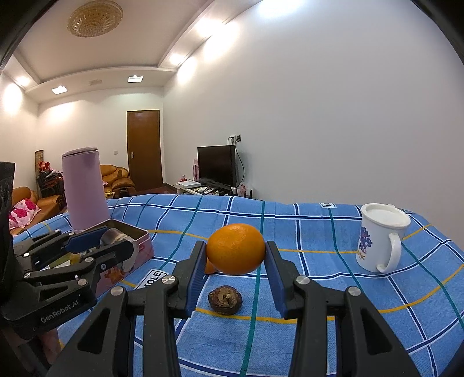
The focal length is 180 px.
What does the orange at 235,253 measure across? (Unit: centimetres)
Somewhere near 3.8 cm.
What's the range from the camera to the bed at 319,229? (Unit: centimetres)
It's 33.0 cm away.
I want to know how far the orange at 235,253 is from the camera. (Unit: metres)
0.104 m from the camera.
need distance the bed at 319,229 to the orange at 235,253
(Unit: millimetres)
Best guess: 286 mm.
